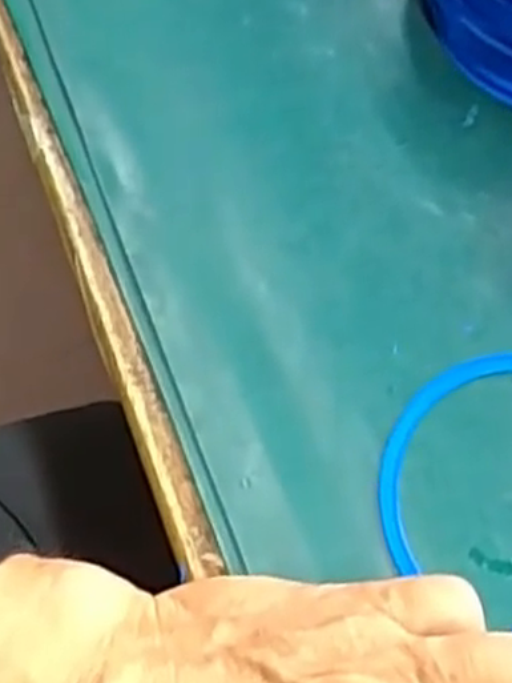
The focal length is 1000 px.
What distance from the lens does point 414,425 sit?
0.315m

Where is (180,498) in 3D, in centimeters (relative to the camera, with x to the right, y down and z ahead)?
(-2.3, 4.8, 30.7)

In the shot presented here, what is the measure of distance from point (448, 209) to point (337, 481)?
0.349ft

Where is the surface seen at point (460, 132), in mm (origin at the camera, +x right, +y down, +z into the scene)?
(74, -76, 360)

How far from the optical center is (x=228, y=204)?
34.0cm

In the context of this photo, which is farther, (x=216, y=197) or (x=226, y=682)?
(x=216, y=197)

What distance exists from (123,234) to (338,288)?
0.076 m

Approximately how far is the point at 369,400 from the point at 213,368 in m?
0.050

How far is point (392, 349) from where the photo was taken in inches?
12.68

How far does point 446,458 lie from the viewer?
0.311 metres

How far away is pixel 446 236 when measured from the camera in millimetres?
342

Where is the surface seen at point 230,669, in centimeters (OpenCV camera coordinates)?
(-0.6, 8.2, 25.5)

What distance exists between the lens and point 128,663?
0.834 feet

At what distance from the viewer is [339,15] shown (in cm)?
38.0

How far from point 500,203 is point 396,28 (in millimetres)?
81

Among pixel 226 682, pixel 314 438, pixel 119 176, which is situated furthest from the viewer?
pixel 119 176

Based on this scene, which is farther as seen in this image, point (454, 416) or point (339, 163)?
point (339, 163)

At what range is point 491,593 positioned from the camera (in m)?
0.297

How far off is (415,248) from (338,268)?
0.028 meters

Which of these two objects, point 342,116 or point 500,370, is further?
point 342,116

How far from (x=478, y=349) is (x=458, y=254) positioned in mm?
36

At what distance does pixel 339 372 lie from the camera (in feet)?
1.047

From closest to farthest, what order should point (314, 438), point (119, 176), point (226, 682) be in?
point (226, 682)
point (314, 438)
point (119, 176)
